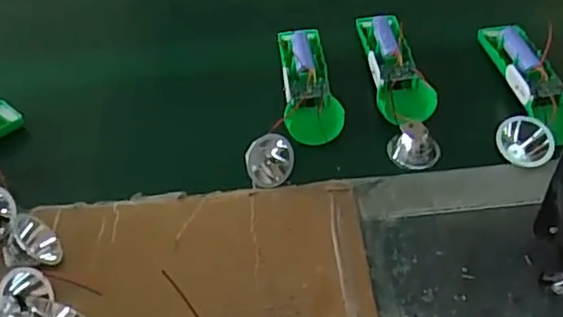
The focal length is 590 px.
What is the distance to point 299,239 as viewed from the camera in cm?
42.8

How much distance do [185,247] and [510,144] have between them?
256mm

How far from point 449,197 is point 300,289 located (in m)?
0.134

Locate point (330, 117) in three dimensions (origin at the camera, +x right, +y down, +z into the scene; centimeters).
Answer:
(4.1, -3.4, 49.3)

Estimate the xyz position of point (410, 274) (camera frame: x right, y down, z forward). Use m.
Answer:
(0.089, 0.080, 0.409)

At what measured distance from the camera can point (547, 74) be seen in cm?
48.3

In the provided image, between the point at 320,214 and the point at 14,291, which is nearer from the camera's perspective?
the point at 14,291

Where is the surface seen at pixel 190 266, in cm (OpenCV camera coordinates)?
(-6.4, 7.7, 42.0)

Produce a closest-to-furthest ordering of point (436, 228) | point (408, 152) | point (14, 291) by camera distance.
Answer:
point (14, 291)
point (436, 228)
point (408, 152)

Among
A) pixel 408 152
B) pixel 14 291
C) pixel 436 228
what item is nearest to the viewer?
pixel 14 291

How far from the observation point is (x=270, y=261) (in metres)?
0.418

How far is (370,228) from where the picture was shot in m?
0.431

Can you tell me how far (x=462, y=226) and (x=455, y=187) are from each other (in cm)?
3.2

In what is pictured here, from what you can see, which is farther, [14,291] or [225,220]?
[225,220]

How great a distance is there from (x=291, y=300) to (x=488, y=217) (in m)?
0.158

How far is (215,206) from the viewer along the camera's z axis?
0.451m

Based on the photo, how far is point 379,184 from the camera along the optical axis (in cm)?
45.4

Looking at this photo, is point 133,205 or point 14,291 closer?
point 14,291

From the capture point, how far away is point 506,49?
0.510 m

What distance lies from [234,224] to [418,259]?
136 mm

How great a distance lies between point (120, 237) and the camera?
437mm

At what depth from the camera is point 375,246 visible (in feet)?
1.386

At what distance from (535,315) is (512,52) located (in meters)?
0.231
